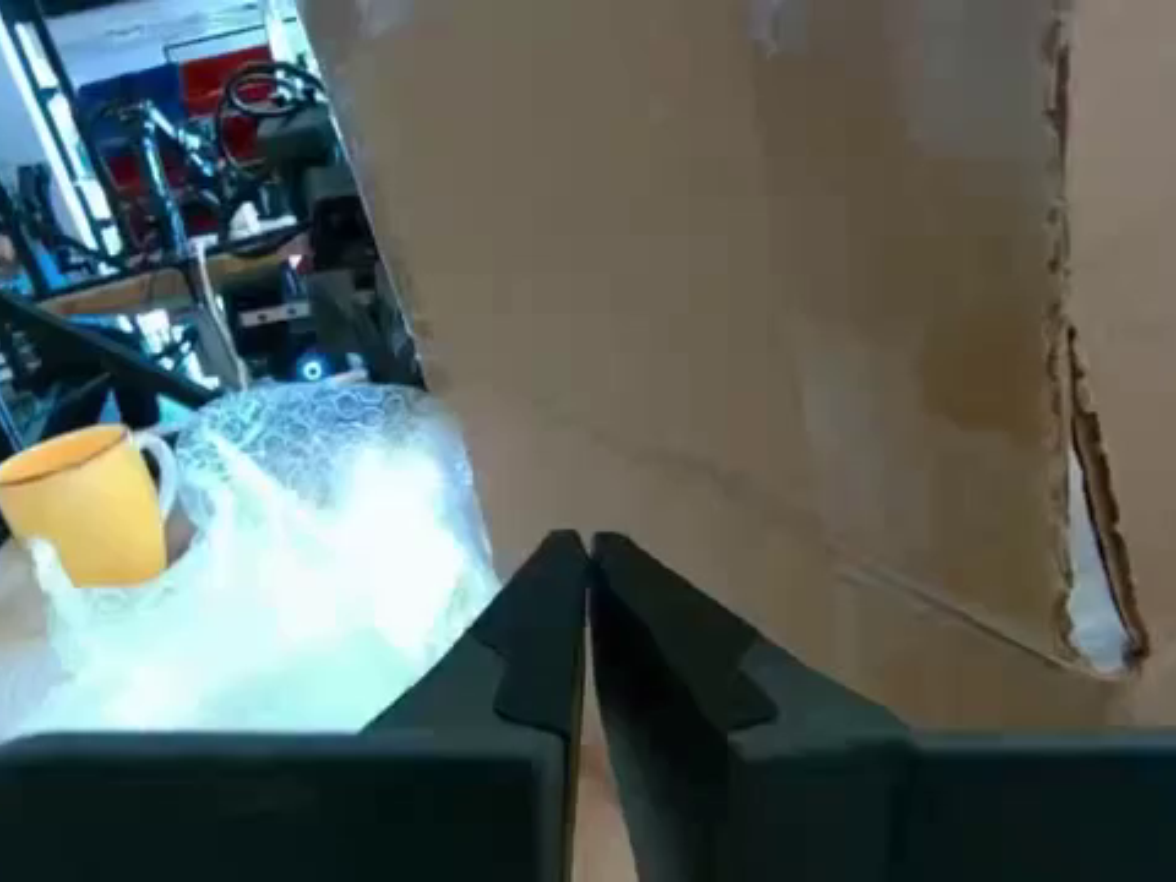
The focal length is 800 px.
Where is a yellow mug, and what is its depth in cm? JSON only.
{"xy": [77, 498], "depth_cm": 44.5}
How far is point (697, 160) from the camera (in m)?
0.110
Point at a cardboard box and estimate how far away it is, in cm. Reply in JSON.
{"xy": [741, 253], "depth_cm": 10.8}
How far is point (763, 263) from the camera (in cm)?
10.5
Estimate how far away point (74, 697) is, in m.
0.421
